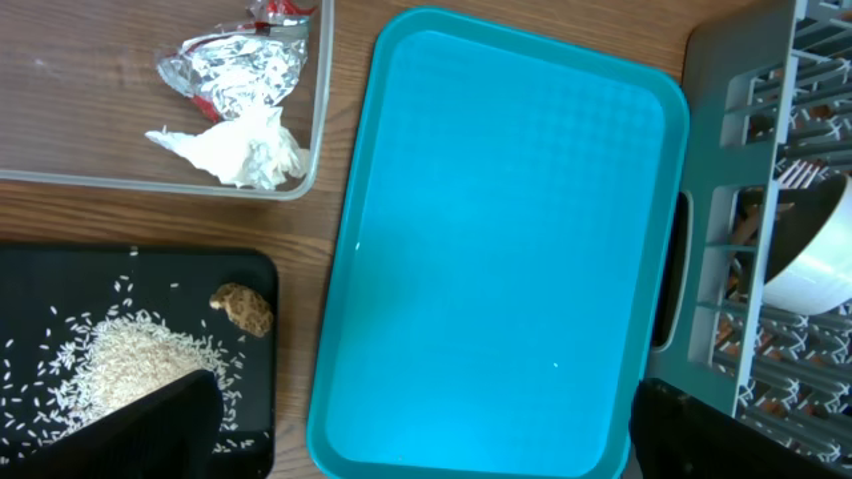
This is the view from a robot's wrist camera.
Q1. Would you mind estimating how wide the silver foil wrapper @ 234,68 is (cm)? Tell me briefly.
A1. That'd be about 5.2 centimetres.

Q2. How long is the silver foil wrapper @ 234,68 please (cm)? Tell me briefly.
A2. Looks like 9.4 centimetres.

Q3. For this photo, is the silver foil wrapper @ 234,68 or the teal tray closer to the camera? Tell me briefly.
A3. The silver foil wrapper.

